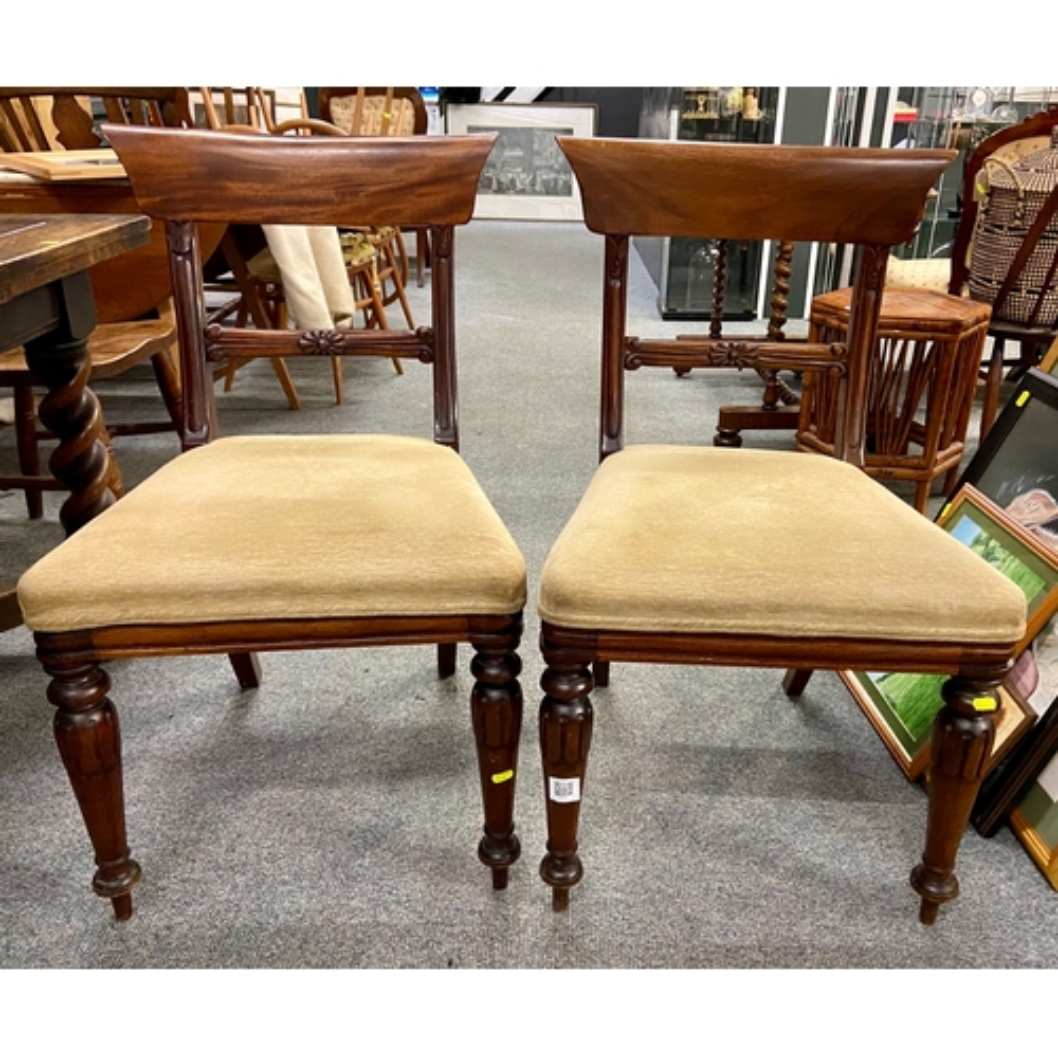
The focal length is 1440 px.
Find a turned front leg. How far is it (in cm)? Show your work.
Position in the image: (498, 745)
Edge pixels: (496, 635), (498, 887)
Size in pixels = sqrt((498 - 496)**2 + (887 - 635)**2) = 252 px
Actual size ~ 28.5 cm
Distance = focal length * actual size / size in pixels = 1440 * 28.5 / 252 = 162.9 cm
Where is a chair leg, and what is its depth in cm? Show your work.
Position in the image: (563, 764)
Edge pixels: (561, 910), (566, 652)
Size in pixels = sqrt((566 - 561)**2 + (910 - 652)**2) = 258 px
Actual size ~ 28.8 cm
Distance = focal length * actual size / size in pixels = 1440 * 28.8 / 258 = 160.7 cm
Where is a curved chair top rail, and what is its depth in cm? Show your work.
Position in the image: (754, 189)
Edge pixels: (580, 185), (927, 193)
Size in pixels = sqrt((927 - 580)**2 + (193 - 185)**2) = 347 px
Actual size ~ 45.0 cm
Distance = focal length * actual size / size in pixels = 1440 * 45.0 / 347 = 186.7 cm
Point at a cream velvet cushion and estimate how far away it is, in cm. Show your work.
Position in the image: (286, 538)
Edge pixels: (24, 576), (498, 521)
Size in pixels = sqrt((498 - 24)**2 + (576 - 521)**2) = 477 px
Actual size ~ 52.6 cm
Distance = focal length * actual size / size in pixels = 1440 * 52.6 / 477 = 158.8 cm
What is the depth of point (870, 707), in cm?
214.0
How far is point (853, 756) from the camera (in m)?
2.053
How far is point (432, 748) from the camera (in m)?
2.055
